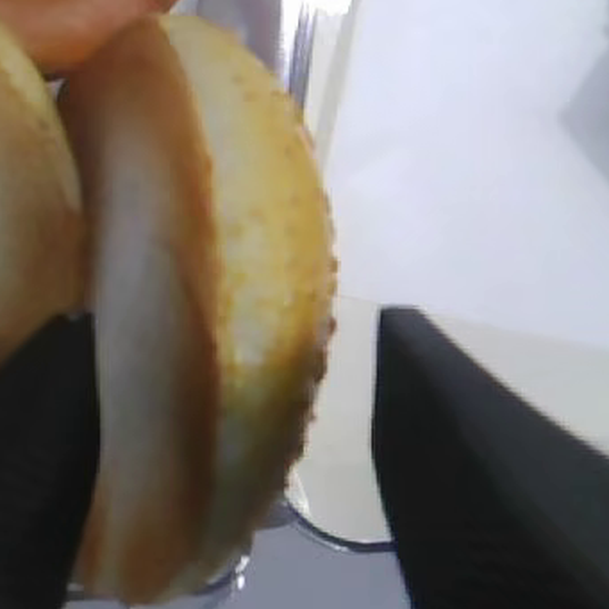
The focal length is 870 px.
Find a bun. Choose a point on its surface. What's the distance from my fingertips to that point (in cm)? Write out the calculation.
Where the fingertips would meet: pixel (236, 405), depth ≈ 12.1 cm
Bun: pixel (204, 200), depth ≈ 10.9 cm
Ahead = object depth - fingertip depth = 10.9 - 12.1 = -1.2 cm
Right of the fingertips ≈ -0.4 cm
Down from the fingertips ≈ -2.8 cm
Distance = √(ahead² + right² + down²) = √((-1.2)² + (-0.4)² + (-2.8)²) = 3.1 cm
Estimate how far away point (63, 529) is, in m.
0.10
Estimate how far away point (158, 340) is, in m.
0.12
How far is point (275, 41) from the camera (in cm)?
19.1
